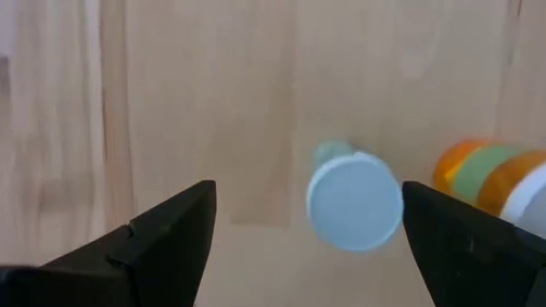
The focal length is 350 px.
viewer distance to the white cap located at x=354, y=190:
10.0 cm
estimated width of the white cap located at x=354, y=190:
2.7 cm
